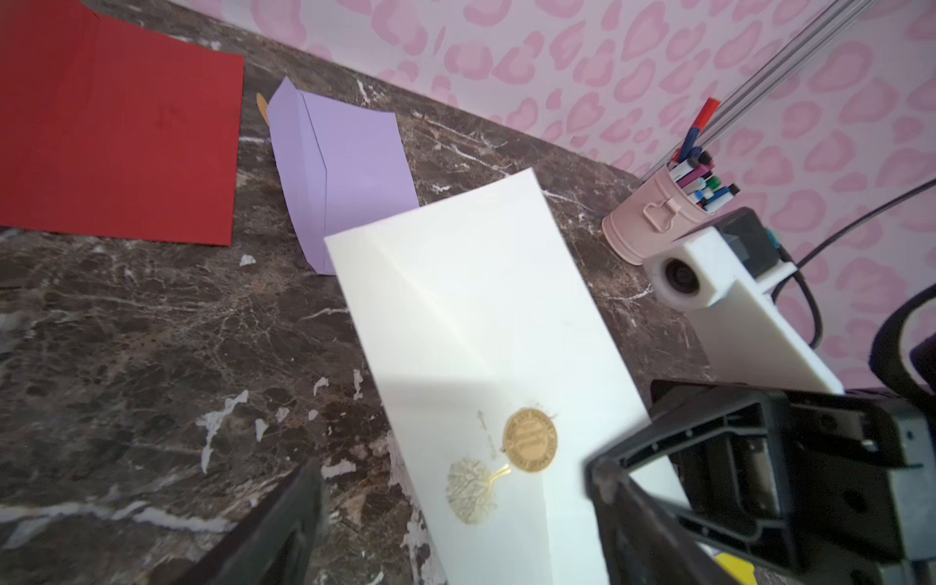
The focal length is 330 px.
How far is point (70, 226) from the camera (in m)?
0.195
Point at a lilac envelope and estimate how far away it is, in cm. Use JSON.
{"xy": [342, 167], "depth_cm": 32.0}
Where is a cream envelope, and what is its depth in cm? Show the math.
Location: (485, 338)
Endpoints: (396, 435), (618, 354)
Apparent span = sqrt((618 - 396)^2 + (435 - 354)^2) = 236 px
Physical span ≈ 10.7 cm
Depth = focal length * physical span / apparent span = 330 * 10.7 / 236 = 15.0 cm
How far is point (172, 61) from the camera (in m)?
0.283
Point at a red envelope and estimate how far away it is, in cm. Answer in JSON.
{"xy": [122, 102], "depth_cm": 24.4}
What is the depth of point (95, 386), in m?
0.170
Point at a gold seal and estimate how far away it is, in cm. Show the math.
Location: (531, 439)
Endpoints: (503, 440), (557, 440)
Apparent span = 557 - 503 = 54 px
Physical span ≈ 2.4 cm
Depth = focal length * physical span / apparent span = 330 * 2.4 / 54 = 14.7 cm
